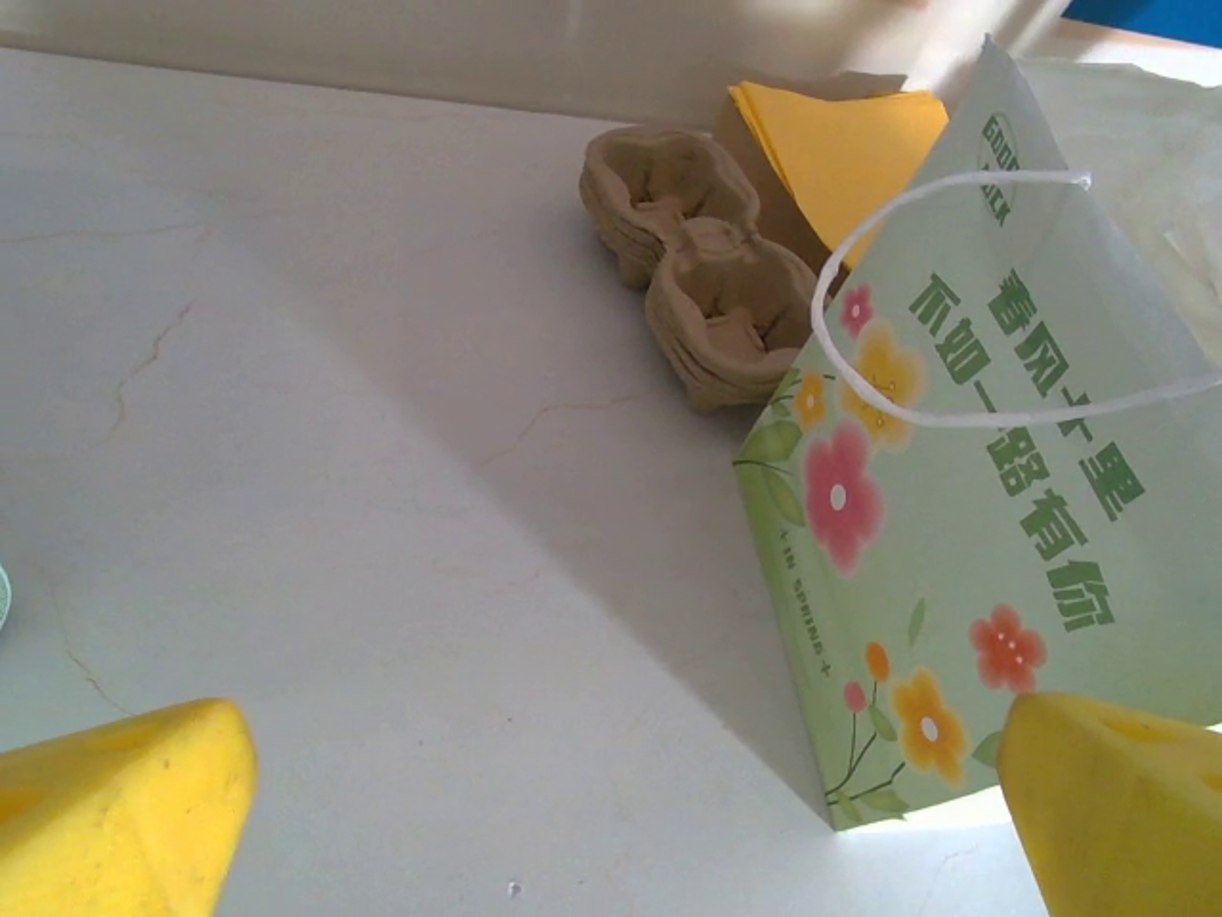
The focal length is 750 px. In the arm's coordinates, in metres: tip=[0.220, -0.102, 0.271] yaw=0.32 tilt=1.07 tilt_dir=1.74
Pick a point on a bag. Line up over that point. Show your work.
Bag: pixel (957, 572)
Where the gripper would land: (460, 898)
Error right in the picture ≈ 0.158 m
Error up in the picture ≈ 0.094 m
Picture right, in the arm's axes = (cos(yaw), sin(yaw)) = (cos(0.32), sin(0.32)) = (0.949, 0.315)
Picture up, in the arm's axes = (-sin(yaw), cos(yaw)) = (-0.315, 0.949)
Move = error right · picture right + error up · picture up = 0.158 · (0.949, 0.315) + 0.094 · (-0.315, 0.949) = (0.120, 0.139) m
Target = tip + move = (0.220, -0.102) + (0.120, 0.139) = (0.340, 0.037) m
Distance to move = √(0.120² + 0.139²) = 0.184 m
Lined up before the move (within 0.02 m)? 0.184 ≥ 0.02, so no
